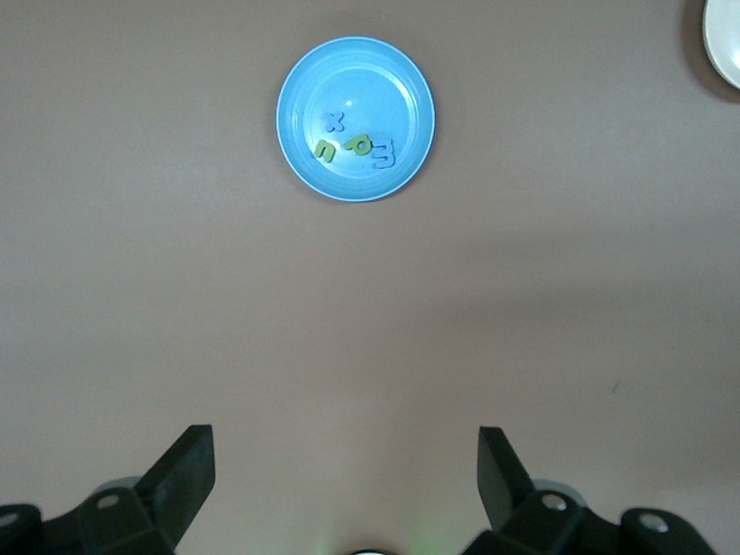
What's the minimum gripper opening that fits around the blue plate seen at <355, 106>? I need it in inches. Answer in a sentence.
For the blue plate seen at <355, 106>, the width is 7.8 inches.

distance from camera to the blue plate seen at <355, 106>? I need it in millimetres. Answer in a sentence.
From the viewpoint of this photo, the blue plate seen at <355, 106> is 576 millimetres away.

